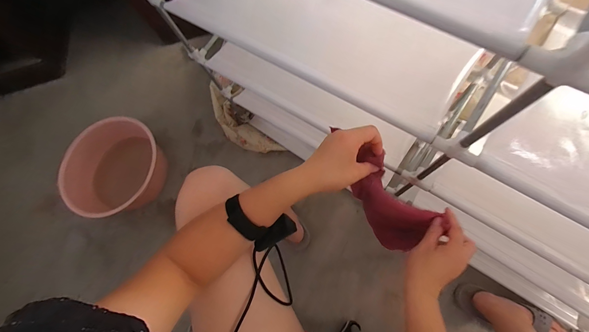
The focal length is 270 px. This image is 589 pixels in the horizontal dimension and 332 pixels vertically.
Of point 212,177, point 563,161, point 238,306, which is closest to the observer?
point 563,161

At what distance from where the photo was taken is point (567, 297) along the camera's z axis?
0.590 m

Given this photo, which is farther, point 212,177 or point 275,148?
point 275,148

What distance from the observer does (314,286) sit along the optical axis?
81.1cm

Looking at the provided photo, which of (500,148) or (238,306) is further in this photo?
(238,306)

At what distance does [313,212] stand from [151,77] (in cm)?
91.1

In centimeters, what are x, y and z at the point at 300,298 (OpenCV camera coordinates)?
(1.9, 40.2, 80.3)

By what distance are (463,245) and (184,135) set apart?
3.314 ft

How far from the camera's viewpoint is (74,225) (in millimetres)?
951

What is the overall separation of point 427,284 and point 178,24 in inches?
26.97

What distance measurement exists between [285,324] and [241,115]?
2.276 ft

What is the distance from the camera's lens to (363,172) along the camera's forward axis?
377 mm

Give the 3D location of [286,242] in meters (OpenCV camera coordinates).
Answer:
(-0.024, 0.238, 0.826)

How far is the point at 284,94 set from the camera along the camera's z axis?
648 mm

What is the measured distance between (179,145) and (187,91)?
0.233 m

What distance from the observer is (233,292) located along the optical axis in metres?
0.427

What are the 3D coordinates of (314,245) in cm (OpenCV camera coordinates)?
(6.4, 25.0, 83.8)

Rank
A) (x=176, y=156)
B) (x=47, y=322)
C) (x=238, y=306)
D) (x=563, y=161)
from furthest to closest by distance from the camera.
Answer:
(x=176, y=156), (x=238, y=306), (x=563, y=161), (x=47, y=322)

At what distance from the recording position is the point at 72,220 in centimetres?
95.4

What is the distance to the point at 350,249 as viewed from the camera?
0.828m

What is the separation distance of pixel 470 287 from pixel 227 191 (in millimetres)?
739

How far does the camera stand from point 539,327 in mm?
676
